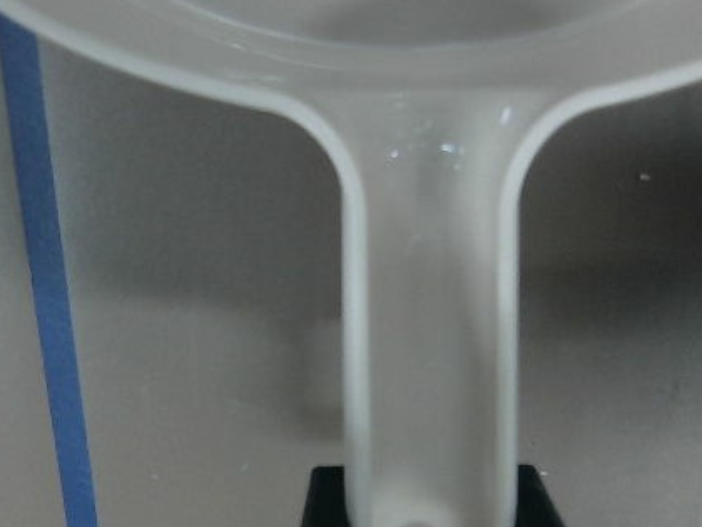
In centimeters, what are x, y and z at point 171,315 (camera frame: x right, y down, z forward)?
(-5.0, 1.4, 21.7)

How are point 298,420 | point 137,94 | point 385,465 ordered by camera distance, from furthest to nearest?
point 298,420 > point 137,94 > point 385,465

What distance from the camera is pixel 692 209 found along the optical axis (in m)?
0.203

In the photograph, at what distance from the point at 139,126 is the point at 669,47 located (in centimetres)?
12.9

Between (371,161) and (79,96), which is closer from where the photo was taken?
(371,161)

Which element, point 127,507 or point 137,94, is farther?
point 127,507

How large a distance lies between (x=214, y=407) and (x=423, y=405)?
3.42 inches

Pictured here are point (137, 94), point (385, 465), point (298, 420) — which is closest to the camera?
point (385, 465)

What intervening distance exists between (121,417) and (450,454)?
113 millimetres

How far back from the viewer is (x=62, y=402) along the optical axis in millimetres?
226

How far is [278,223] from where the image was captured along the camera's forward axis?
20.9 cm

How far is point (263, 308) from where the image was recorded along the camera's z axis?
0.216m

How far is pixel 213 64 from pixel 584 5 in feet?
0.292

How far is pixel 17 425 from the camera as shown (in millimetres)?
229

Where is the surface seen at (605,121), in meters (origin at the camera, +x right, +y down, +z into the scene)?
(0.064, -0.036, 0.197)

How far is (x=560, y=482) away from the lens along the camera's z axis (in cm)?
22.7

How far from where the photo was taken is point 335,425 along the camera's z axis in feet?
0.739

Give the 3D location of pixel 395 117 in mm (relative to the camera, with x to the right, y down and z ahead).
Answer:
(9, -29, 160)

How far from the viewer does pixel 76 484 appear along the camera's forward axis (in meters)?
0.234

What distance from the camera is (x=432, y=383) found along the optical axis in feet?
0.520

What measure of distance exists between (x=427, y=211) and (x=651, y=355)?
94 millimetres

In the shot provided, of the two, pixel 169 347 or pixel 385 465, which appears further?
pixel 169 347

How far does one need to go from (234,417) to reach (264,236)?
5.5 centimetres
